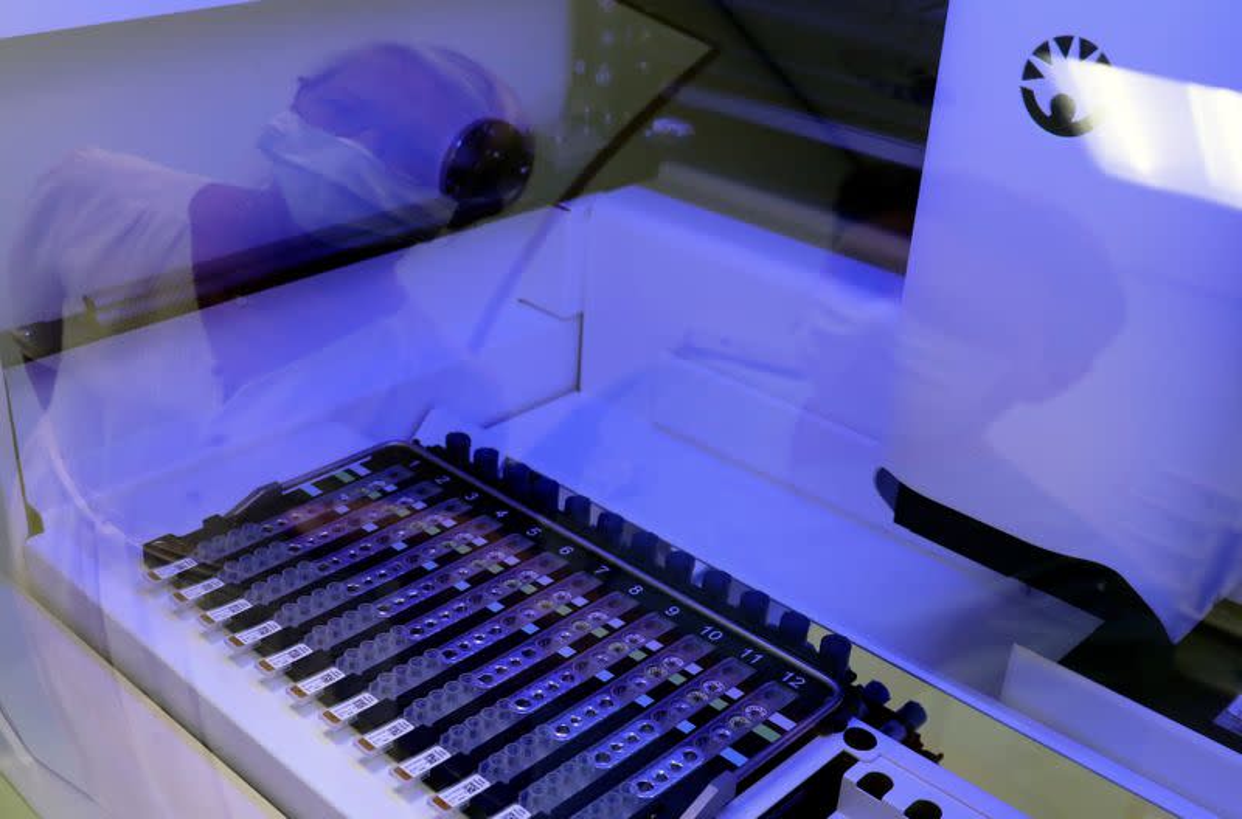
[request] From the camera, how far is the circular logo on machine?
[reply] 45.3 in
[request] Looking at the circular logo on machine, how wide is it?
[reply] 2.4 in
